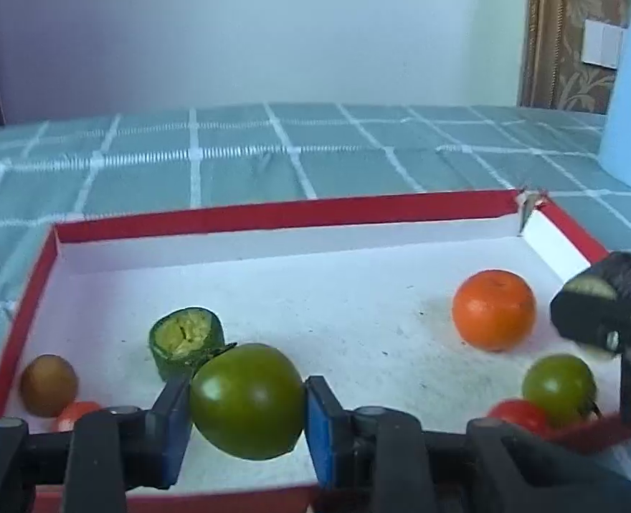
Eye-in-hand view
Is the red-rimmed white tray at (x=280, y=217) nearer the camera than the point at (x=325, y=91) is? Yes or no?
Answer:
yes
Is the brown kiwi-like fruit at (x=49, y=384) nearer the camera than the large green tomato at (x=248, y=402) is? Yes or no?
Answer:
no
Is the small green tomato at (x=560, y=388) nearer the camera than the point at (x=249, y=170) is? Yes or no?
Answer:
yes
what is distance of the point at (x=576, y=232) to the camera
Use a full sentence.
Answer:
The point at (x=576, y=232) appears at a camera distance of 32.0 cm.
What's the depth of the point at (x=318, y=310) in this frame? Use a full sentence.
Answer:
The point at (x=318, y=310) sits 28.7 cm from the camera.
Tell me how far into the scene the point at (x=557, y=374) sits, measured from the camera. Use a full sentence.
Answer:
The point at (x=557, y=374) has a depth from the camera of 20.9 cm.
